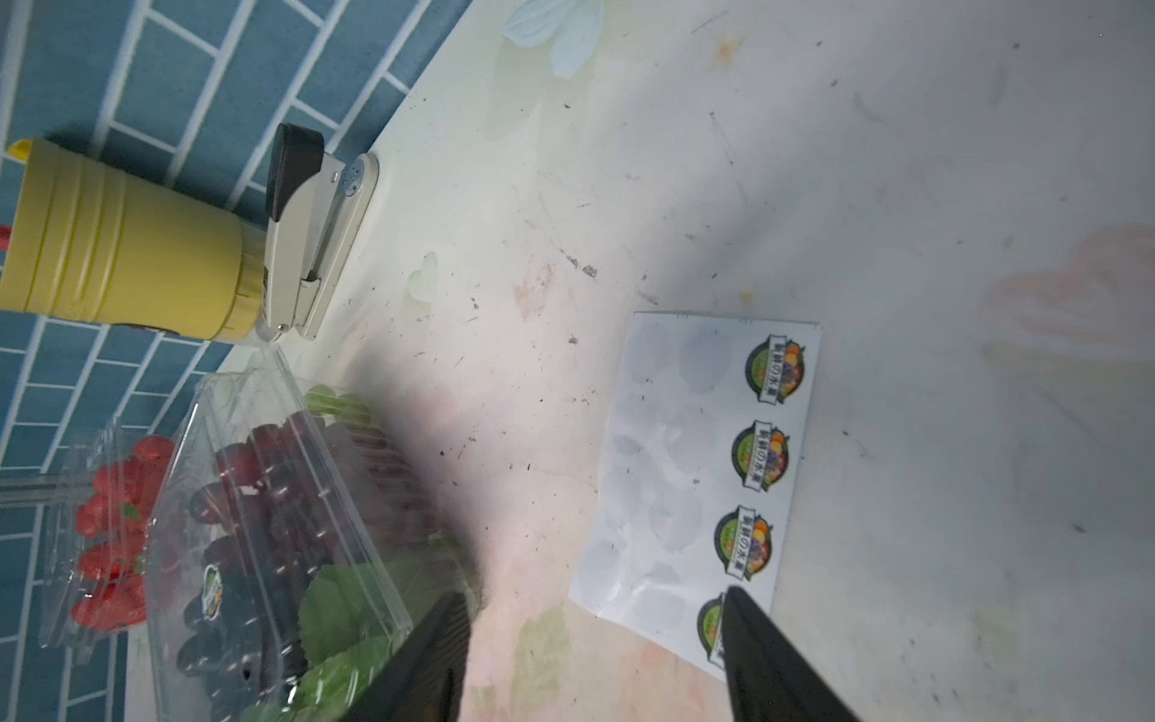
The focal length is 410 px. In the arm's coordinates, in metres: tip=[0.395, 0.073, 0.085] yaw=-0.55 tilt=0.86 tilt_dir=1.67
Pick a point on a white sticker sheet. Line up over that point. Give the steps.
White sticker sheet: pixel (707, 475)
Going straight down, the gripper lands at: (699, 549)
Gap right in the picture ≈ 0.004 m
Gap up in the picture ≈ 0.026 m
Picture right, in the arm's axes = (cos(yaw), sin(yaw)) = (cos(-0.55), sin(-0.55)) = (0.853, -0.523)
Picture up, in the arm's axes = (-sin(yaw), cos(yaw)) = (0.523, 0.853)
Move = gap right × picture right + gap up × picture up = 0.004 × (0.853, -0.523) + 0.026 × (0.523, 0.853) = (0.017, 0.020) m
New position = tip + move = (0.395, 0.073) + (0.017, 0.020) = (0.412, 0.093) m
Length of the move = √(0.017² + 0.020²) = 0.026 m
Lined up before moving (within 0.02 m)? 0.026 ≥ 0.02, so no
